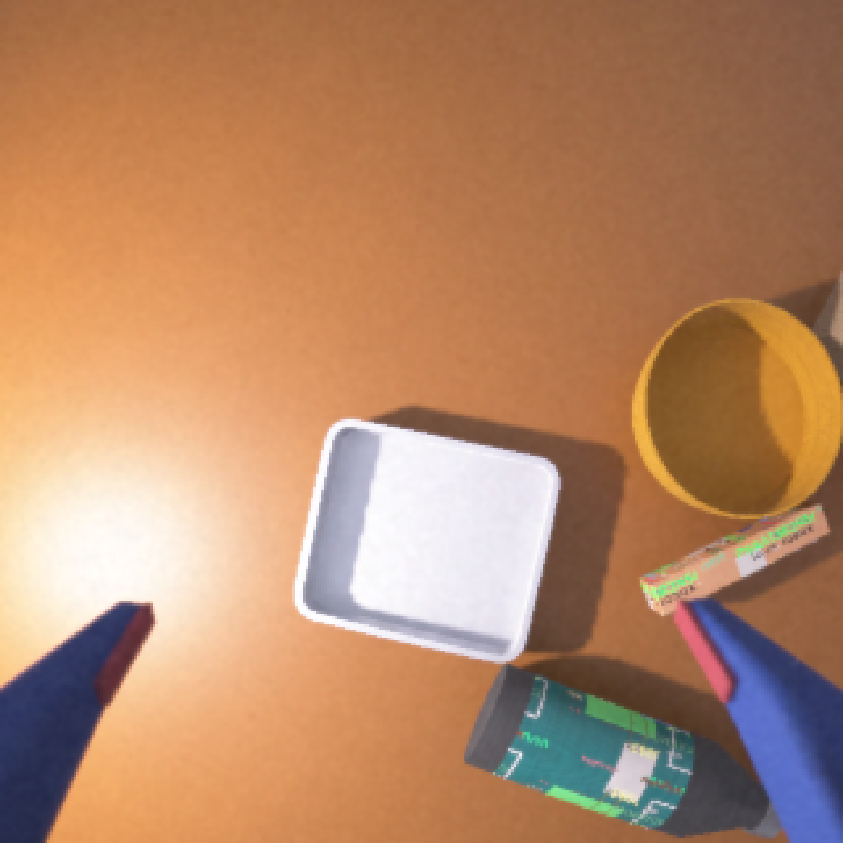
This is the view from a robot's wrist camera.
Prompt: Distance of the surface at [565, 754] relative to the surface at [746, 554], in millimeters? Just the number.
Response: 133

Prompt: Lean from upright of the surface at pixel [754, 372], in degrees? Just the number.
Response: 90

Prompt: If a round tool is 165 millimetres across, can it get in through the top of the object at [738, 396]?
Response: No.

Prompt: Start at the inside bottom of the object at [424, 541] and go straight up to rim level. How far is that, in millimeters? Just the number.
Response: 21

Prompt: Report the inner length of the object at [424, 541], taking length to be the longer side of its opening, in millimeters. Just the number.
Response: 114

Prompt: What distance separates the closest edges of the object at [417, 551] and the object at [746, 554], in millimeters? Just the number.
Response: 55

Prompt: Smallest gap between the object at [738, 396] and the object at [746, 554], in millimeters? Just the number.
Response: 7

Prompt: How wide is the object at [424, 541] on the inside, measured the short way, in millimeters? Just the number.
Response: 98

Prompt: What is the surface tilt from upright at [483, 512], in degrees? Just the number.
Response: 90

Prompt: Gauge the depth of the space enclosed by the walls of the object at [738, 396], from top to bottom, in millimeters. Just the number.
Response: 40

